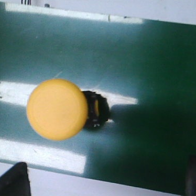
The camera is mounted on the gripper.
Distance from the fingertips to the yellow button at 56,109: 5 cm.
